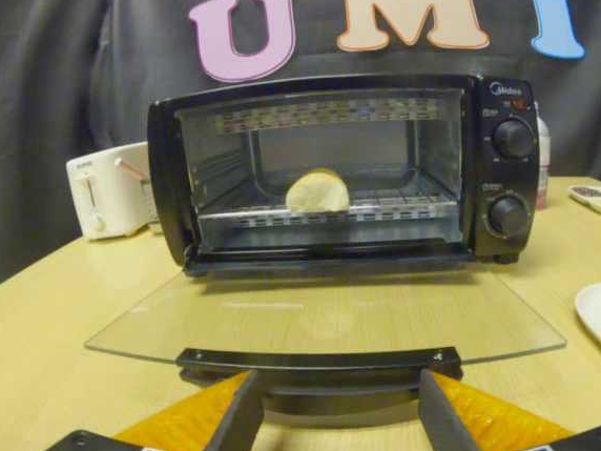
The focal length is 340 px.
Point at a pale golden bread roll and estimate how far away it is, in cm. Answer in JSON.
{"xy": [320, 195], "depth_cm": 29.2}
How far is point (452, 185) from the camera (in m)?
0.311
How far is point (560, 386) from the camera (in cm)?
16.8
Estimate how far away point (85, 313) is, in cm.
28.1
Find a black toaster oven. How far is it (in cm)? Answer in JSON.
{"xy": [432, 223], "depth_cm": 32.0}
